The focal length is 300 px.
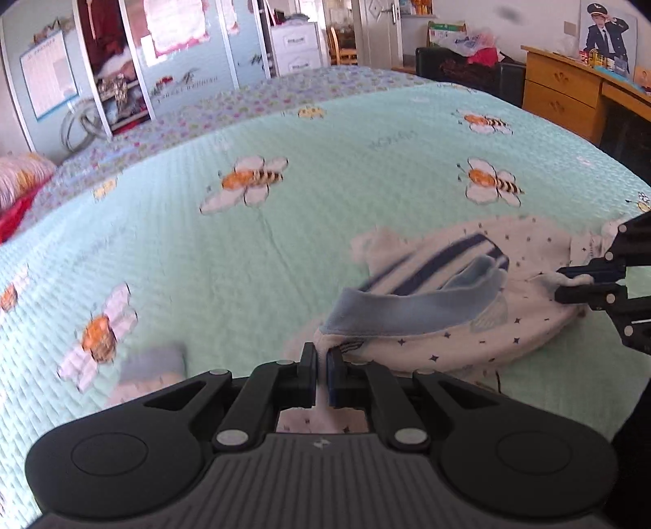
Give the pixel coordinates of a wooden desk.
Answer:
[570,94]

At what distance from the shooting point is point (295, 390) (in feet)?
0.305

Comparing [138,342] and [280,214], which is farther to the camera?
[280,214]

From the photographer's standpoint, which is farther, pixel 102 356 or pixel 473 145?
pixel 473 145

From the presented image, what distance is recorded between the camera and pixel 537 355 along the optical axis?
20.2cm

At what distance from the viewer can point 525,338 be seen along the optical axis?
172 millimetres

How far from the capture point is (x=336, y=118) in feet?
2.163

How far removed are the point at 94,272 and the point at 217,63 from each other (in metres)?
2.135

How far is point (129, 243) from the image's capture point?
0.400m

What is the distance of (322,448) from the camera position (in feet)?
0.183

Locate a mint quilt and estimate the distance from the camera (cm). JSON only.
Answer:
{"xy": [285, 228], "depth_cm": 36.4}

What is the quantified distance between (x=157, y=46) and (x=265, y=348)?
2.358 meters

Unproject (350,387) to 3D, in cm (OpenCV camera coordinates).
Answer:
(0.9, 3.6, 9.3)

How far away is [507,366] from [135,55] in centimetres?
252.0

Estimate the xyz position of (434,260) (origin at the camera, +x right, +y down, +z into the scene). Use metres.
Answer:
(0.091, -0.013, 0.232)

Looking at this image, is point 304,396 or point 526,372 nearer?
point 304,396

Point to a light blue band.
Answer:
[411, 309]

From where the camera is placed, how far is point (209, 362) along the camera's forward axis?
243 millimetres

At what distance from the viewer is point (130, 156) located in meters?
0.777

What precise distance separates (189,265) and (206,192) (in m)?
0.184
